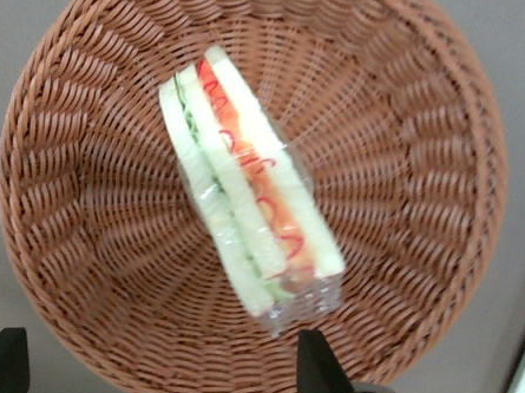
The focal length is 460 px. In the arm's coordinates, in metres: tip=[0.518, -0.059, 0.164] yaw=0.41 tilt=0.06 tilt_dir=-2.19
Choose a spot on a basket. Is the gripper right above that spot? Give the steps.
Basket: pixel (363, 71)
Where the gripper would land: (191, 224)
Gap right in the image ≈ 0.108 m
Gap up in the image ≈ 0.099 m
Image right, in the arm's axes = (cos(yaw), sin(yaw)) = (cos(0.41), sin(0.41)) = (0.917, 0.399)
Image up, in the arm's axes = (-sin(yaw), cos(yaw)) = (-0.399, 0.917)
Move = gap right * image right + gap up * image up = 0.108 * (0.917, 0.399) + 0.099 * (-0.399, 0.917) = (0.060, 0.134) m
Goal = tip + move = (0.518, -0.059) + (0.060, 0.134) = (0.578, 0.075) m
Length of the move = sqrt(0.060^2 + 0.134^2) = 0.147 m
Lined up (within 0.02 m)? 0.147 >= 0.02, so no
